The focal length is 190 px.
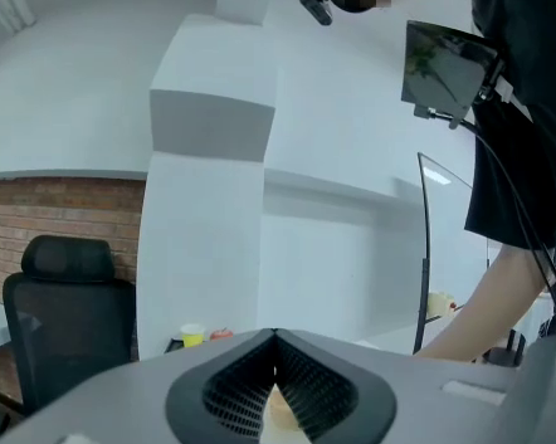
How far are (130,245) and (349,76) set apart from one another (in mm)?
1470

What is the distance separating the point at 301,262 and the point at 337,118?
0.74 metres

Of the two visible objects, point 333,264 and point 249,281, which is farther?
point 333,264

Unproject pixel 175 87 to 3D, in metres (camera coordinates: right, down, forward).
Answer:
(-0.293, -0.399, 0.453)

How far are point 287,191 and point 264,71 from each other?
1.678 ft

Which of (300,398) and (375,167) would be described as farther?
(375,167)

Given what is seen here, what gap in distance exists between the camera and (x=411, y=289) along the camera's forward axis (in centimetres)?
113.3

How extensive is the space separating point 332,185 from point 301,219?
0.22m

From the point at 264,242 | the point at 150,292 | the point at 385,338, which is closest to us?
the point at 150,292

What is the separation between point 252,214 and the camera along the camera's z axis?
65.3 centimetres

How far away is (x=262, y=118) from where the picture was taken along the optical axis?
0.58 meters

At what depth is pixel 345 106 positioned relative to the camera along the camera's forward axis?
92.4 cm

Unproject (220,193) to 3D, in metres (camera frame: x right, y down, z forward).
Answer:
(-0.194, -0.100, 0.626)

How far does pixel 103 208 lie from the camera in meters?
0.63

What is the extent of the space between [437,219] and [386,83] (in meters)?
1.01

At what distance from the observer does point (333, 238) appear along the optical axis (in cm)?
95.5

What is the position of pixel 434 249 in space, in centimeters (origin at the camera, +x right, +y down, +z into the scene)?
(78.6, 12.5, 79.3)

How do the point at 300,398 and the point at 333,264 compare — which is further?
the point at 333,264

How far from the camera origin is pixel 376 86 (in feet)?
3.46

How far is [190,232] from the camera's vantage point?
0.58 m

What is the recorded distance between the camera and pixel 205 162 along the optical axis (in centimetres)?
62.0

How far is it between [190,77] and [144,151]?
0.32m

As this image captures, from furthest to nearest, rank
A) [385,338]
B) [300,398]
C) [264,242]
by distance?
[385,338]
[264,242]
[300,398]
